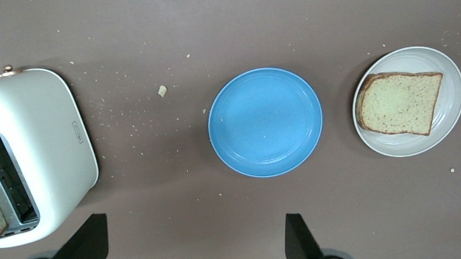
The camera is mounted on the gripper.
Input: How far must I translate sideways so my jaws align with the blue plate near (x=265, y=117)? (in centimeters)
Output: right by 9.6
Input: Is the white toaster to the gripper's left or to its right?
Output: left
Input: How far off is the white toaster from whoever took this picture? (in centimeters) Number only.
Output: 37.7
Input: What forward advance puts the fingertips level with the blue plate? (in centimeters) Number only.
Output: 37.6
